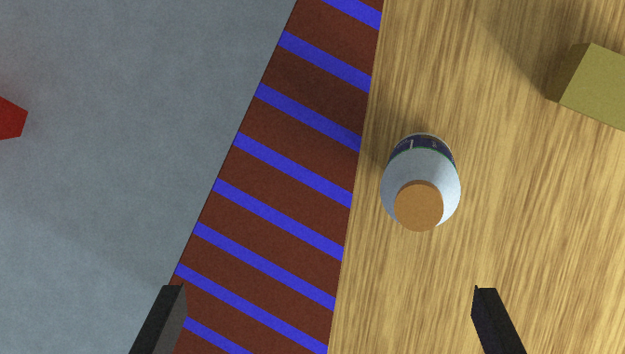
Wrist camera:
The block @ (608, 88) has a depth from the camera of 0.36m.
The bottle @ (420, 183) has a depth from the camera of 0.31m.
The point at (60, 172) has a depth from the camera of 1.46m.
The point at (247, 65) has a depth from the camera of 1.28m.
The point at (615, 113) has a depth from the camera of 0.36m.
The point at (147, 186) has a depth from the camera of 1.41m.
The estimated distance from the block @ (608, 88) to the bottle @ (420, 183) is 0.17m.
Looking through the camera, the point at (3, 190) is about 1.51m away.
